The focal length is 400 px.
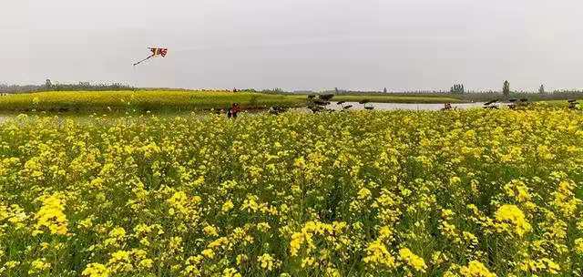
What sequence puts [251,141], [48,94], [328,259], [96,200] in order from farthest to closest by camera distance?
[48,94] → [251,141] → [96,200] → [328,259]

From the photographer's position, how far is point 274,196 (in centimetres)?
827

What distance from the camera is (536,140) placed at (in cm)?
1243

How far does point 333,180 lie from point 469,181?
3.16 meters

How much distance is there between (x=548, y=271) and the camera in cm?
482

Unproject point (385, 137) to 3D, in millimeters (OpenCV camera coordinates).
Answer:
(3280, -48, 13938)

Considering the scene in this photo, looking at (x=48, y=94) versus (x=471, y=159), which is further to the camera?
(x=48, y=94)

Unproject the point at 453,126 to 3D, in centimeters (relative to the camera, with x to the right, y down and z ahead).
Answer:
(722, -55, 1789)

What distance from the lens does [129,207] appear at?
6.79 m

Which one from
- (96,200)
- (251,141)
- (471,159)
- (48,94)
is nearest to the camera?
(96,200)

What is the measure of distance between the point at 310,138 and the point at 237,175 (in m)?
5.00

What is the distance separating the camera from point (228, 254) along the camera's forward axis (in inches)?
223

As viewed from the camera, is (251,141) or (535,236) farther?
(251,141)

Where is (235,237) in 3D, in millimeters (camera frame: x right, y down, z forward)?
(-729, 1286, 5215)

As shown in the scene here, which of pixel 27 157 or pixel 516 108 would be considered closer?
pixel 27 157

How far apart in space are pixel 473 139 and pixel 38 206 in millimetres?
12490

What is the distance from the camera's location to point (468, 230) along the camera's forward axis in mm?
6715

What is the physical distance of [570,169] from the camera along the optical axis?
917cm

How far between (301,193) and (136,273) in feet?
11.5

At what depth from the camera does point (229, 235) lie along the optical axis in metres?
5.80

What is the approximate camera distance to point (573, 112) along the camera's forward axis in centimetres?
2358

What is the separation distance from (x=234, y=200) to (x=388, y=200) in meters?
3.02

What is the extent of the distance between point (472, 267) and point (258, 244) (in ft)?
11.0
